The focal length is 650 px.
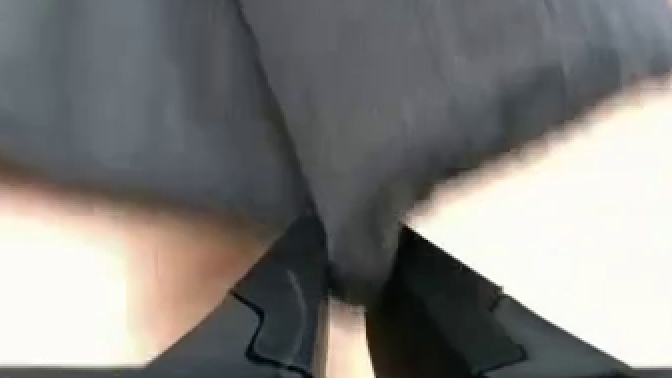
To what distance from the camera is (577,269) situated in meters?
0.15

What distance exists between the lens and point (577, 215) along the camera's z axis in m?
0.16

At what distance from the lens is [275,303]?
72 millimetres

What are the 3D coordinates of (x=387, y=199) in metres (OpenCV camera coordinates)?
(0.008, 0.001, 0.107)

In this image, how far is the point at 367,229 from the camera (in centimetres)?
9.8

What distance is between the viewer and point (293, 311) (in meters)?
0.07

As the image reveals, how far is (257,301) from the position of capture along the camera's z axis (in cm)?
7.3

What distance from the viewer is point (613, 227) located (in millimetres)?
165

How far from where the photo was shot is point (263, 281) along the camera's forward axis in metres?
0.08

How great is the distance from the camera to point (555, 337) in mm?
68
